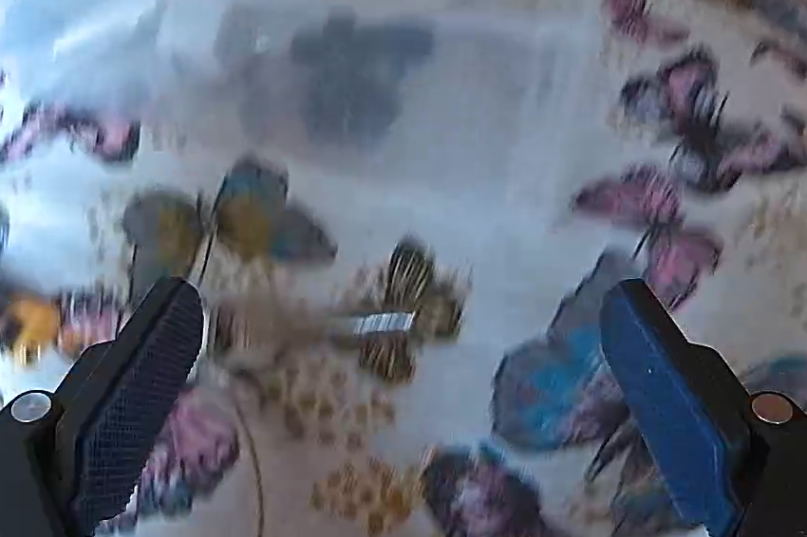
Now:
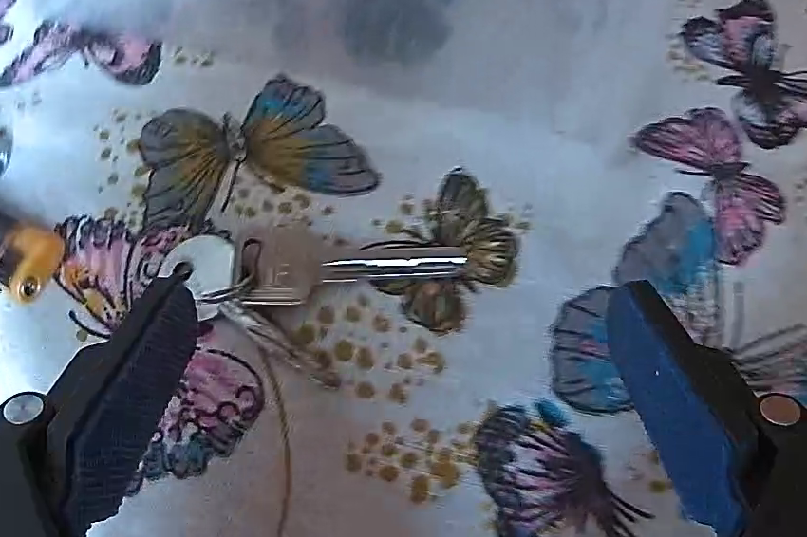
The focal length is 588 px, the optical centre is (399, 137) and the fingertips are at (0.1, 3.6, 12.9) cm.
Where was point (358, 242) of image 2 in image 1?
[319, 307]
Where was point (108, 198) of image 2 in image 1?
[97, 273]
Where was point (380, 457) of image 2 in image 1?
[341, 496]
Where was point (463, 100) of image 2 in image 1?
[413, 175]
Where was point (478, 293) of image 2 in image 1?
[426, 350]
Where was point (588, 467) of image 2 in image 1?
[526, 502]
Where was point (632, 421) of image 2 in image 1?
[571, 460]
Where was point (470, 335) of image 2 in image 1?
[419, 388]
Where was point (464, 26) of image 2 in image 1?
[409, 107]
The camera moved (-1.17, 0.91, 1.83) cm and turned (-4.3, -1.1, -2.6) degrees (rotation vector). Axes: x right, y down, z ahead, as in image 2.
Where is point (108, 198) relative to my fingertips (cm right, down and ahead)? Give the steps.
Same point in image 1: (97, 273)
Lens distortion: too large to triangulate
Depth ≈ 16.4 cm
Right of the camera ≈ -8.9 cm
Down from the camera ≈ 1.9 cm
From the fingertips = (right, down, depth) - fingertips = (-8.9, 1.9, 16.4) - (0.1, 3.6, 12.9) = (-9.0, -1.7, 3.5) cm
Is that point where the fingertips would close? no
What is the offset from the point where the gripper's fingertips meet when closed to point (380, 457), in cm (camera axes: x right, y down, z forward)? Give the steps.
Same point in image 1: (341, 496)
Lens distortion: too large to triangulate
Depth ≈ 11.7 cm
Right of the camera ≈ -0.4 cm
Down from the camera ≈ 7.1 cm
From the fingertips = (right, down, depth) - fingertips = (-0.4, 7.1, 11.7) - (0.1, 3.6, 12.9) = (-0.5, 3.5, -1.2) cm
Is that point where the fingertips would close? no
